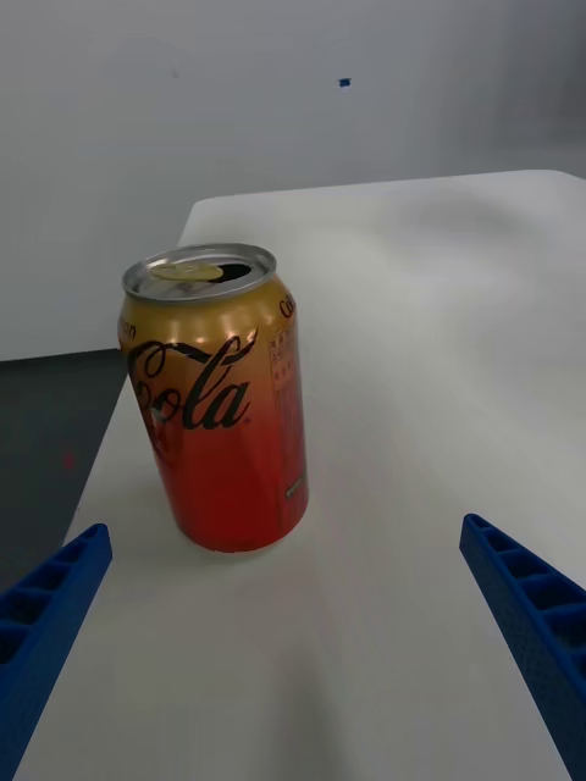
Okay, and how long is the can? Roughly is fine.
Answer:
0.13 metres
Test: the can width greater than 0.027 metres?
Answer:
yes
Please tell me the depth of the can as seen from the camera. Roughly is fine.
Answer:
0.15 metres
